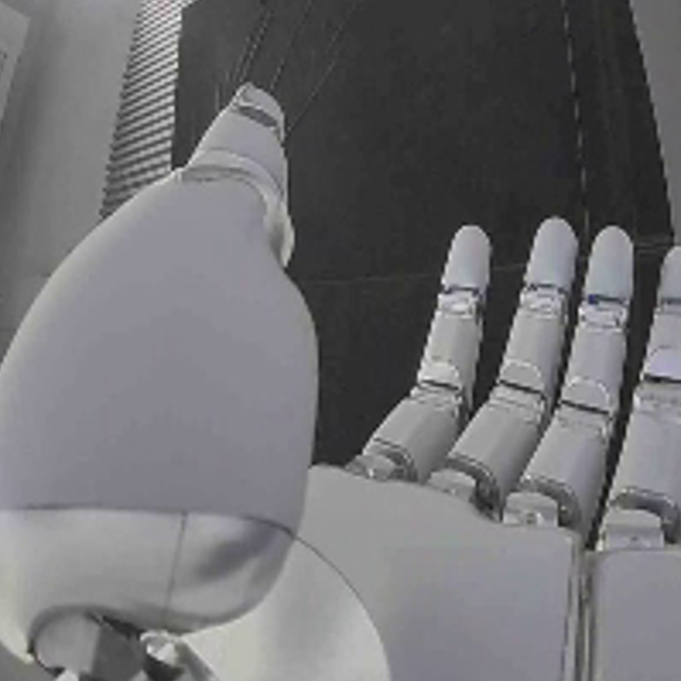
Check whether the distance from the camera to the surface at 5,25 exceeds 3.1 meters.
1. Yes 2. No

2.

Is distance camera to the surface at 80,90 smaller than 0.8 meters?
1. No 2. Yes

1.

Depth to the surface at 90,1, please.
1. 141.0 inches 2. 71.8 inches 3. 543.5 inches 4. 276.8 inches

2.

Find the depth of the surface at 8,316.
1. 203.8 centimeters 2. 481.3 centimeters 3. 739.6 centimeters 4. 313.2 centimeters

1.

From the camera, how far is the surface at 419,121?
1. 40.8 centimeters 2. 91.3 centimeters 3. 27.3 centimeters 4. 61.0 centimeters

2.

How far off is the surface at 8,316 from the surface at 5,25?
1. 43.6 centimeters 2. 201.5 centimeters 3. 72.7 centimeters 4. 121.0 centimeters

4.

